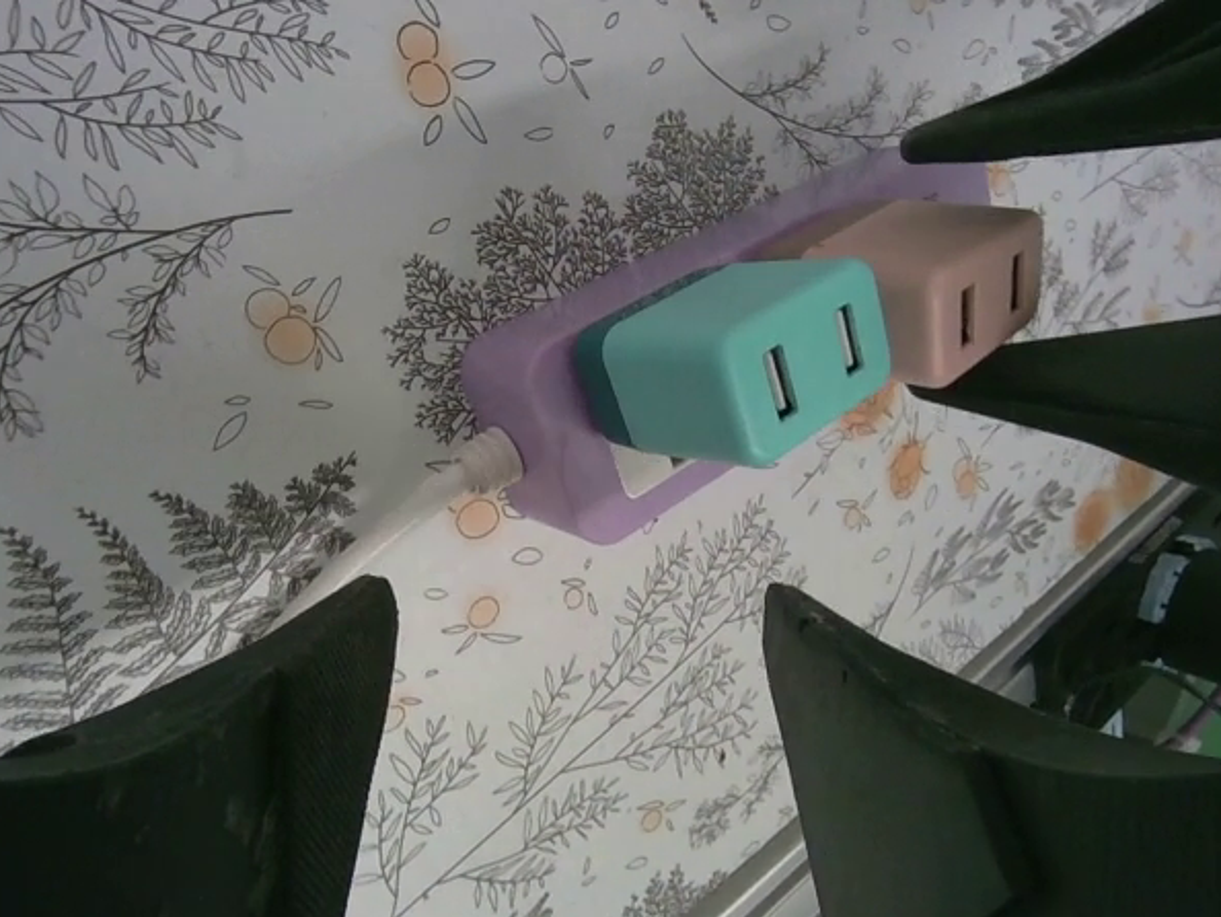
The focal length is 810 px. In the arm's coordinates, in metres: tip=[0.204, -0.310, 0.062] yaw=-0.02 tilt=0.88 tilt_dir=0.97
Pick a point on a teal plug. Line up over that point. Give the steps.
Teal plug: at (734, 373)
Where the gripper would land: (455, 542)
Error right in the picture ≈ 0.013 m
Error up in the picture ≈ 0.040 m
Picture right, in the arm's axes = (cos(yaw), sin(yaw)) = (cos(-0.02), sin(-0.02)) = (1.000, -0.020)
Picture up, in the arm's axes = (-sin(yaw), cos(yaw)) = (0.020, 1.000)
Move = error right * picture right + error up * picture up = 0.013 * (1.000, -0.020) + 0.040 * (0.020, 1.000) = (0.014, 0.040) m
New position = tip + move = (0.204, -0.310) + (0.014, 0.040) = (0.218, -0.270) m
Distance to move = sqrt(0.014^2 + 0.040^2) = 0.042 m
Lined up already (within 0.02 m)? 0.042 >= 0.02, so no
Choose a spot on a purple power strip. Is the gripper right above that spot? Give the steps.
Purple power strip: at (537, 404)
Where the gripper would land: (455, 542)
Error right in the picture ≈ 0.004 m
Error up in the picture ≈ 0.034 m
Picture right, in the arm's axes = (cos(yaw), sin(yaw)) = (cos(-0.02), sin(-0.02)) = (1.000, -0.020)
Picture up, in the arm's axes = (-sin(yaw), cos(yaw)) = (0.020, 1.000)
Move = error right * picture right + error up * picture up = 0.004 * (1.000, -0.020) + 0.034 * (0.020, 1.000) = (0.005, 0.034) m
New position = tip + move = (0.204, -0.310) + (0.005, 0.034) = (0.209, -0.276) m
Distance to move = sqrt(0.005^2 + 0.034^2) = 0.034 m
Lined up (within 0.02 m)? 0.034 >= 0.02, so no
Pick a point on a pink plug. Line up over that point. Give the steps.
Pink plug: at (938, 286)
Where the gripper would land: (455, 542)
Error right in the picture ≈ 0.061 m
Error up in the picture ≈ 0.056 m
Picture right, in the arm's axes = (cos(yaw), sin(yaw)) = (cos(-0.02), sin(-0.02)) = (1.000, -0.020)
Picture up, in the arm's axes = (-sin(yaw), cos(yaw)) = (0.020, 1.000)
Move = error right * picture right + error up * picture up = 0.061 * (1.000, -0.020) + 0.056 * (0.020, 1.000) = (0.062, 0.055) m
New position = tip + move = (0.204, -0.310) + (0.062, 0.055) = (0.266, -0.255) m
Distance to move = sqrt(0.062^2 + 0.055^2) = 0.083 m
Lined up already (within 0.02 m)? 0.083 >= 0.02, so no
